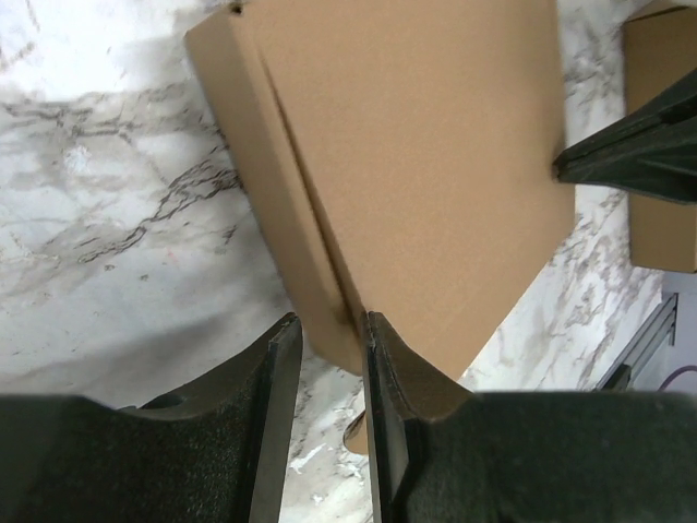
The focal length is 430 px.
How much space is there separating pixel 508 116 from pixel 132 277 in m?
0.180

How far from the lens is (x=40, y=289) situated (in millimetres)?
121

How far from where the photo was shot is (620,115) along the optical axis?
407mm

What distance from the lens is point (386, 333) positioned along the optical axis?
0.118 m

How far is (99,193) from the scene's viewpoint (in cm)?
12.8

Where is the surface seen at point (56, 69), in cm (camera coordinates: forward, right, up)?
(11.7, -8.0, 5.3)

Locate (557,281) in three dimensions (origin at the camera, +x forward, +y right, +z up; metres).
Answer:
(0.361, 0.179, -0.017)

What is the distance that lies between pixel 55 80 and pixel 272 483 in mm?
120

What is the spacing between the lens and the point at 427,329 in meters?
0.177

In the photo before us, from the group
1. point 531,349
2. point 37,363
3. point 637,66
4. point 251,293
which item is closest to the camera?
point 37,363

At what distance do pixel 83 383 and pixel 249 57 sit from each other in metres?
0.110

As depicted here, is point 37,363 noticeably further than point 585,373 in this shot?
No

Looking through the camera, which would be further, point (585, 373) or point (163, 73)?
point (585, 373)

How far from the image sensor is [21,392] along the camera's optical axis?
0.121 m

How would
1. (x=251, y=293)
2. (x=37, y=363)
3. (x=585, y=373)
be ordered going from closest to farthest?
(x=37, y=363) → (x=251, y=293) → (x=585, y=373)

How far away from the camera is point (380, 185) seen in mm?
154

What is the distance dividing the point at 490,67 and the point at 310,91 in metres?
0.103

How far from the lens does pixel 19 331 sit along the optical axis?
0.391ft

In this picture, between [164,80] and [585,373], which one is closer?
[164,80]

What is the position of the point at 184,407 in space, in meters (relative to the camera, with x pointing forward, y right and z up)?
(0.068, -0.026, -0.023)

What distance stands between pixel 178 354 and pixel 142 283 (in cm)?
2.9

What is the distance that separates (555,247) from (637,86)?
250mm

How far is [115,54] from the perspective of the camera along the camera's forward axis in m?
0.126
